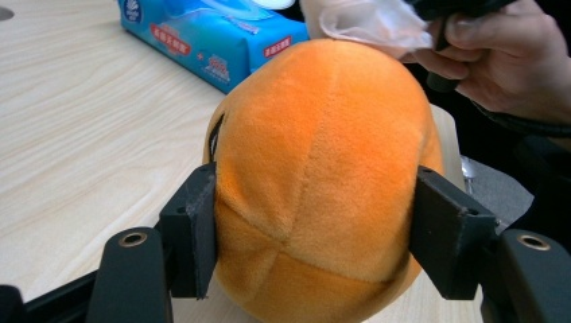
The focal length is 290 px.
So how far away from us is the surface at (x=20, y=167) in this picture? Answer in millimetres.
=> Approx. 180 mm
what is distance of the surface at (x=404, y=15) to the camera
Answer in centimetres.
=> Approx. 12 cm
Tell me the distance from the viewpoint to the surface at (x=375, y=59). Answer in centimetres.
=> Approx. 9 cm
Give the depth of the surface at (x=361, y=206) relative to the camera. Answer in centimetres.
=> Approx. 8 cm
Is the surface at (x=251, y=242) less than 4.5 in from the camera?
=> Yep
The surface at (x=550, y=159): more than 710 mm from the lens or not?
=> Nope
